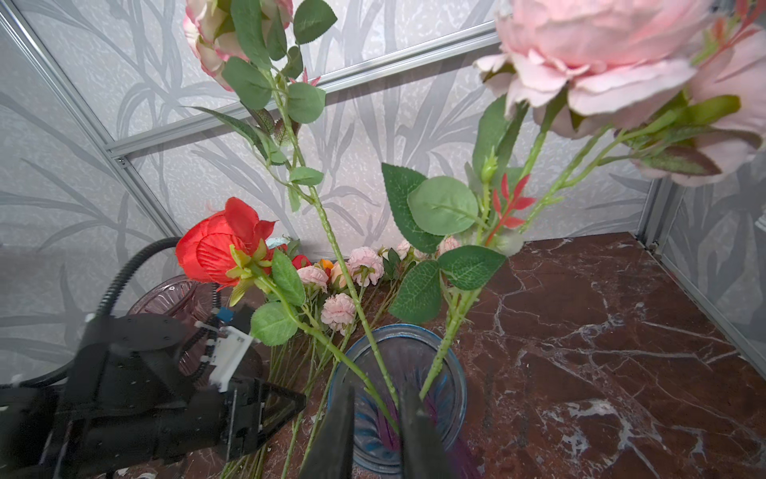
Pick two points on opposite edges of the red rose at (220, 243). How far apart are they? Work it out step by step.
Actual size ≈ 7.4 cm
Edge pixels: (196, 280), (247, 205)
Size in the image = √((247 − 196)² + (280 − 205)²) = 91 px
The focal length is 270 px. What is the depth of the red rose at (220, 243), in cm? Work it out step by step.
Depth = focal length × actual size / size in the image = 270 × 7.4 / 91 = 22.0 cm
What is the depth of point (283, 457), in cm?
38.6
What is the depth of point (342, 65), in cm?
50.7
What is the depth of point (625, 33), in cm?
8.5
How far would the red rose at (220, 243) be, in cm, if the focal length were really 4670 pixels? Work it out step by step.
Depth = focal length × actual size / size in the image = 4670 × 7.4 / 91 = 379.8 cm
